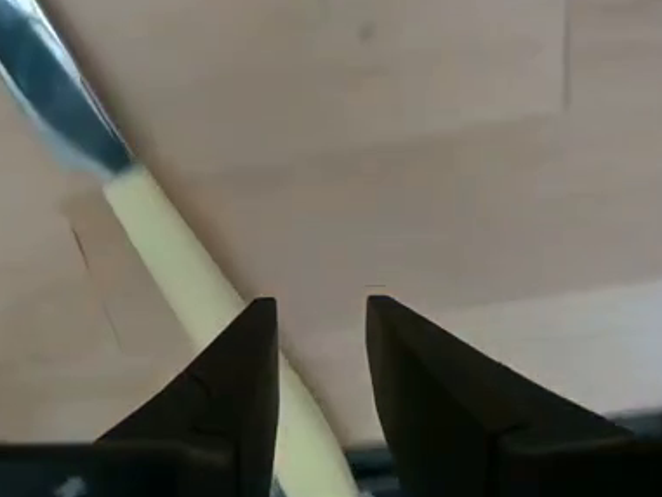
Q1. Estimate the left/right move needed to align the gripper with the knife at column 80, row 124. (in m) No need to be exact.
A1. 0.05 left

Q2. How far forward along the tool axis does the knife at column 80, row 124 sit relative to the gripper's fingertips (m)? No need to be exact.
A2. 0.04

